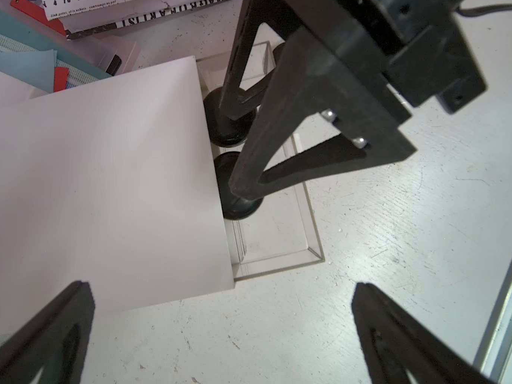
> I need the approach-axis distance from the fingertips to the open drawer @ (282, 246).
15.4 cm forward.
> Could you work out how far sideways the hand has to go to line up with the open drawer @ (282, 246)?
Approximately 5.7 cm to the right.
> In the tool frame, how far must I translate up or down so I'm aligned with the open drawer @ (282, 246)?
Move 13.4 cm down.
